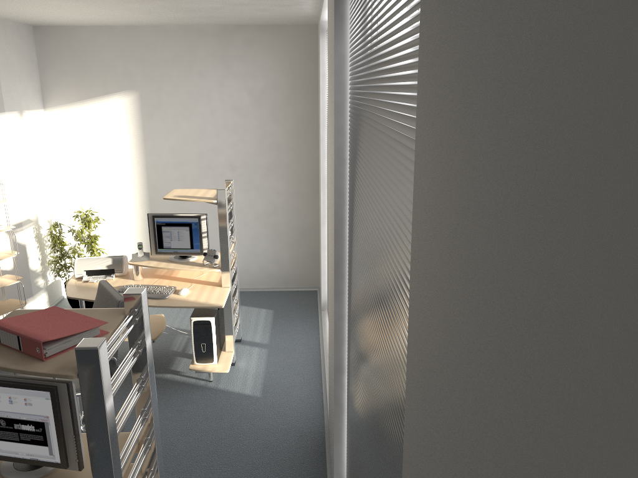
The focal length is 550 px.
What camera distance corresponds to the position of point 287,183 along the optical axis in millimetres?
6302

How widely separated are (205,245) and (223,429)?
159 centimetres

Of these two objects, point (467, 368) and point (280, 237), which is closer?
point (467, 368)

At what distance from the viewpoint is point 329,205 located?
3.24 m

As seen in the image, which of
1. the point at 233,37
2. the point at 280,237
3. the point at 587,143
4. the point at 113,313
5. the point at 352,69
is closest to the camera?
the point at 587,143

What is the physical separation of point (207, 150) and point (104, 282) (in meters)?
2.69

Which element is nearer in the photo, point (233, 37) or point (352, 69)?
point (352, 69)

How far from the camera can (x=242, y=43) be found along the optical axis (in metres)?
5.89

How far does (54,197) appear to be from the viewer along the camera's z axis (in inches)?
246

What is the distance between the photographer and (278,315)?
5902 millimetres

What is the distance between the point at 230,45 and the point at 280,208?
185cm

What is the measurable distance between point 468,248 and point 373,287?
125cm

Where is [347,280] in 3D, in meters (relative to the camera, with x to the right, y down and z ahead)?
(0.14, 0.21, 2.81)

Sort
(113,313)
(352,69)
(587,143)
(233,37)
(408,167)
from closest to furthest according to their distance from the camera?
(587,143)
(408,167)
(113,313)
(352,69)
(233,37)

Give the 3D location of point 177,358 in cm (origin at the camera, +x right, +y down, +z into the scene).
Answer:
(-127, 108, 496)

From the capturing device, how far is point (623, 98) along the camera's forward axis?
220mm

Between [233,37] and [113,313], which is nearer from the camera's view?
[113,313]

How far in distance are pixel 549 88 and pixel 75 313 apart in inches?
83.6

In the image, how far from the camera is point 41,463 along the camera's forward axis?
211 centimetres

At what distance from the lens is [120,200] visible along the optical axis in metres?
6.31

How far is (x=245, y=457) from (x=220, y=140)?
11.9 ft

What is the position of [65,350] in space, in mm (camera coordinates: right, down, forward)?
(-870, 381, 1892)

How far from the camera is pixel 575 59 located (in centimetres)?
26
